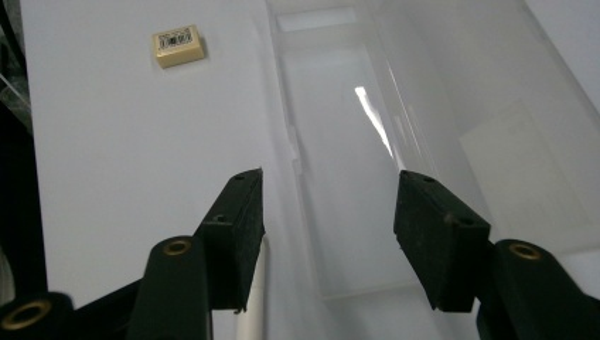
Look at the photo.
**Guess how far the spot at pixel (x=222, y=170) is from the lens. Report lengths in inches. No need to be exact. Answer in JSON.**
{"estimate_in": 8}

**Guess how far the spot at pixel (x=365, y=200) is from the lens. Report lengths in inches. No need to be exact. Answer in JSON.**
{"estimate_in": 7}

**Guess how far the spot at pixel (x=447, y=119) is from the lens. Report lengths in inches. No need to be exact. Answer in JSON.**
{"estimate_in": 8}

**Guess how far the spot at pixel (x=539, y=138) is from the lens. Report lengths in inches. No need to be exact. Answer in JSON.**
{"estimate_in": 5}

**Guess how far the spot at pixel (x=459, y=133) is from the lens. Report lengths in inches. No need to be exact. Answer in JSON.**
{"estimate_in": 8}

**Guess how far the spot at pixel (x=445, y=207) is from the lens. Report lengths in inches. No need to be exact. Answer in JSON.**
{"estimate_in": 3}

